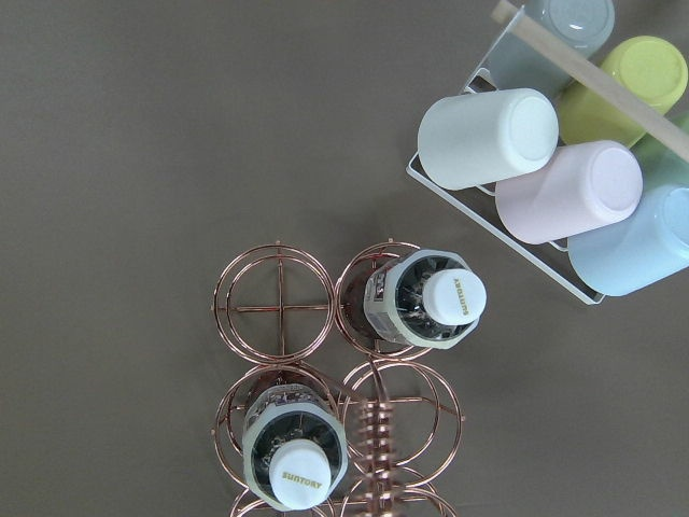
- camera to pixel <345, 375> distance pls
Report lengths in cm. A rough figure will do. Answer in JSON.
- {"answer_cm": 45}
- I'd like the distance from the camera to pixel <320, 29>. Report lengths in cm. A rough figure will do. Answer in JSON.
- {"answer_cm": 49}
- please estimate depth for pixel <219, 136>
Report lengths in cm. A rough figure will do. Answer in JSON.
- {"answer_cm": 47}
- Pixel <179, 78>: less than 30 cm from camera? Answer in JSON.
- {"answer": false}
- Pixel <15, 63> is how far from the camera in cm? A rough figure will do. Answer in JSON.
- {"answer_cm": 47}
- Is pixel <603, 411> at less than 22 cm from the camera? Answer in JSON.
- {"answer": false}
